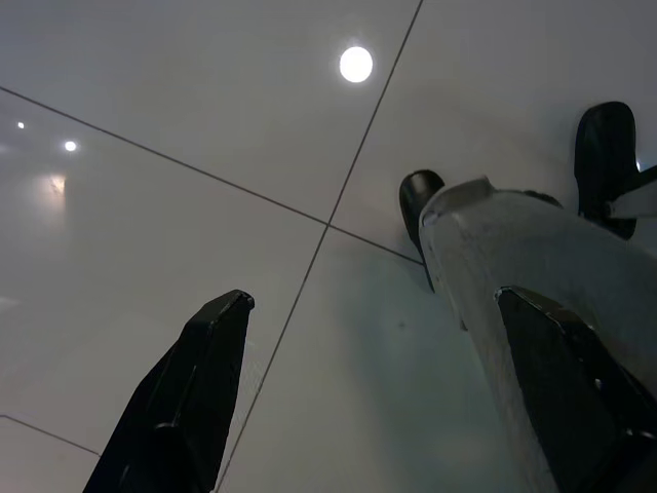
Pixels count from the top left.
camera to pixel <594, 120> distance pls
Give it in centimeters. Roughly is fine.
57 cm

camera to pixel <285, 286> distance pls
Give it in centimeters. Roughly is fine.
64 cm

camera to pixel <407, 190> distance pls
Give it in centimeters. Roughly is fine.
60 cm

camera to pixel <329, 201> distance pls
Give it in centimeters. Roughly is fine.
63 cm

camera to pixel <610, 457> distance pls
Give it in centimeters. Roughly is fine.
7 cm

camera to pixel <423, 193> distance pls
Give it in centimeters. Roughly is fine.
58 cm

